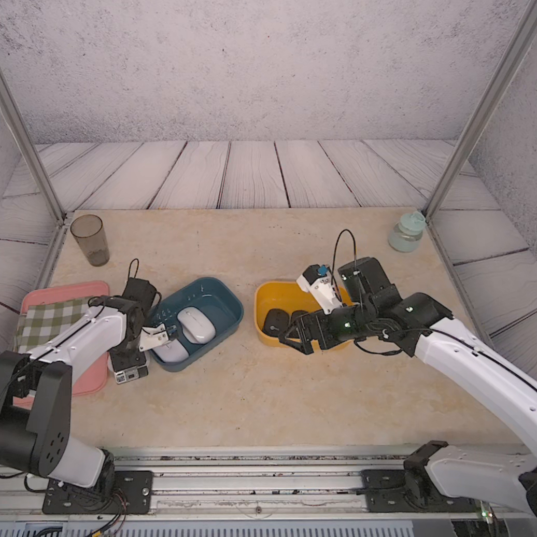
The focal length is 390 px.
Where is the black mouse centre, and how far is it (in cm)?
(276, 321), 96.0 cm
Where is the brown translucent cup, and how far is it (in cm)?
(87, 230), 102.5 cm
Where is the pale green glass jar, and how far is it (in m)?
(404, 237), 1.091 m
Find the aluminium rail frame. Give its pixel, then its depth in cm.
(265, 494), 75.5 cm
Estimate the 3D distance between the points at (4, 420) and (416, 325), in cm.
53.1
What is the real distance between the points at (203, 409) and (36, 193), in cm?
78.0
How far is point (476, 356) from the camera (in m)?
0.488
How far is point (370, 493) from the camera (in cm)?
74.0
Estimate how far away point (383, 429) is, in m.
0.825
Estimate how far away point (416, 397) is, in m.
0.866
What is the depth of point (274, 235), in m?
1.192
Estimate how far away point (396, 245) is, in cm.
112.9
